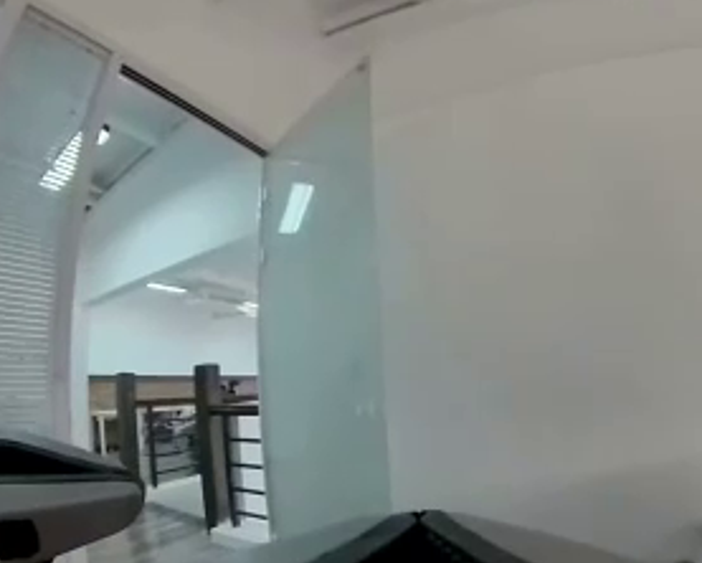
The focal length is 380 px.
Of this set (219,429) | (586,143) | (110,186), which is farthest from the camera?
(110,186)

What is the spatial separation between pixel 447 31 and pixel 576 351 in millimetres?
1941

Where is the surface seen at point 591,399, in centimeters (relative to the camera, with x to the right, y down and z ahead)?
(86.9, 42.3, 116.9)

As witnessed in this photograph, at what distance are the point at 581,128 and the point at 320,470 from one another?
66.80 inches

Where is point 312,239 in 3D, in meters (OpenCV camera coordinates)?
(-0.141, -0.154, 1.428)

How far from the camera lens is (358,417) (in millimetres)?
1093

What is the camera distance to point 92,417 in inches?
152.20

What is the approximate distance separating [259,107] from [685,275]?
6.623 ft

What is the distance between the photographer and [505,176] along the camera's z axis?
152.8 centimetres

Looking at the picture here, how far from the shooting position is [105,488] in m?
0.159

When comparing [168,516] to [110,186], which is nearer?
[168,516]

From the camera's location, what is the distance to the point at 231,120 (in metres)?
1.719

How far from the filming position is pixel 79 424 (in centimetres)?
370.2

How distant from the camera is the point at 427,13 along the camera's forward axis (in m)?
2.143

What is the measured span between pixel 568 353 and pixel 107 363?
4.565 m

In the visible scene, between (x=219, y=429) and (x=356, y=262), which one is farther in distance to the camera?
(x=219, y=429)

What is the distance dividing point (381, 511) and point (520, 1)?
2.575 meters

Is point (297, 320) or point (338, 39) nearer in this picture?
point (297, 320)

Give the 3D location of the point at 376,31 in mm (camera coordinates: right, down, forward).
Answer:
(112, -1639, 2328)

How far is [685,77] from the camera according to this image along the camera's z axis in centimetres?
115.7

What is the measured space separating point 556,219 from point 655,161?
1.554 feet

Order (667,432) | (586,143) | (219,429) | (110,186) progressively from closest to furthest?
(667,432), (586,143), (219,429), (110,186)

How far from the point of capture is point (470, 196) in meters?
1.599
